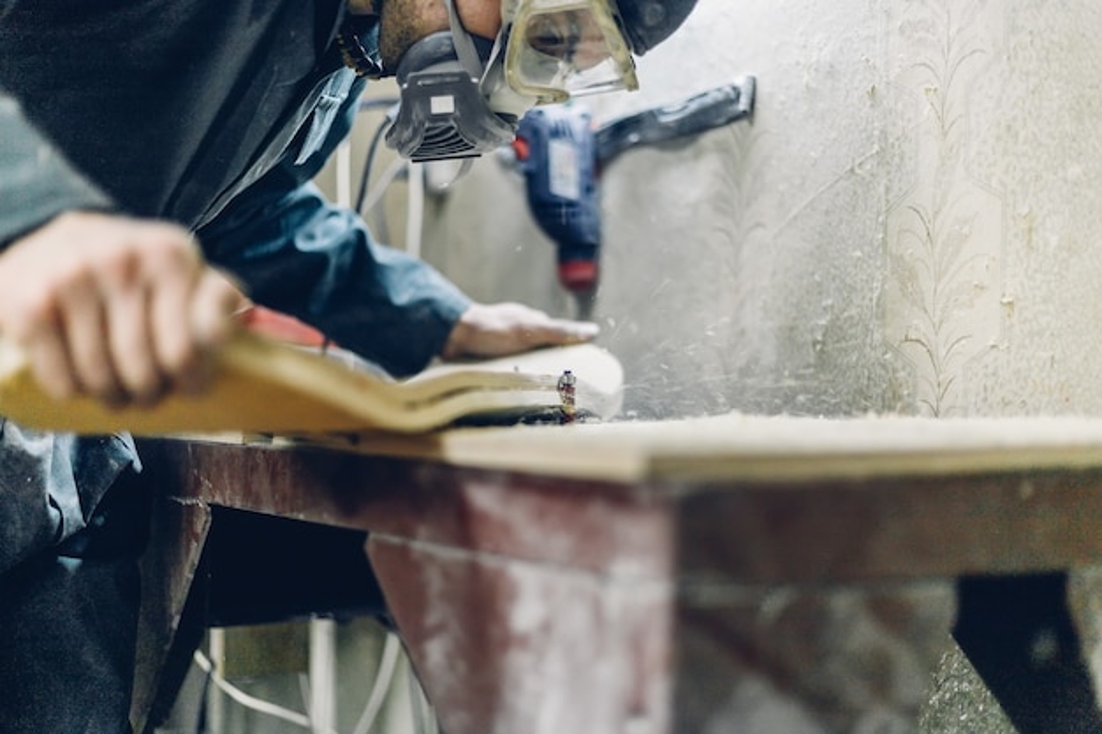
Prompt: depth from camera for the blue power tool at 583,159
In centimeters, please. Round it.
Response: 141 centimeters

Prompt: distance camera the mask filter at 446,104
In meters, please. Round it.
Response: 1.05 meters

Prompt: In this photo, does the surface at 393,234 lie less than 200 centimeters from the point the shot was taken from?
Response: yes

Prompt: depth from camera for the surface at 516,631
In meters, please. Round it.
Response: 0.69 meters

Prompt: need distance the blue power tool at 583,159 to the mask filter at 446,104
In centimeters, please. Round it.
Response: 38 centimeters

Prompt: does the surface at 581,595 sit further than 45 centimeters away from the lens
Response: yes

